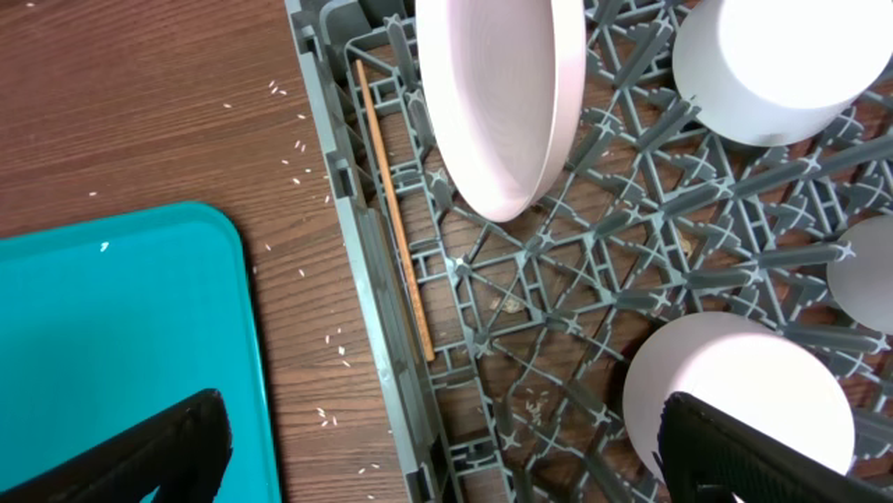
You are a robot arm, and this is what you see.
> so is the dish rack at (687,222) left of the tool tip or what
No
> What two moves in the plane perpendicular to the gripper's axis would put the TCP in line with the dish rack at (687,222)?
Right: 17.6 centimeters, then down: 4.7 centimeters
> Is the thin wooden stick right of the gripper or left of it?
Left
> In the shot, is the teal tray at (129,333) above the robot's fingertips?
Yes
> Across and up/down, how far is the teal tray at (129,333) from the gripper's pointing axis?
Left: 26.3 centimeters, then down: 14.7 centimeters
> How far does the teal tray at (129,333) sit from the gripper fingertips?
38.3 centimeters
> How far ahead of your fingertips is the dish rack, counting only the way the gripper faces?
23.5 centimeters
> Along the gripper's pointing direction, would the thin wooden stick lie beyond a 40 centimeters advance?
No
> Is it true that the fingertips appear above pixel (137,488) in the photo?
Yes
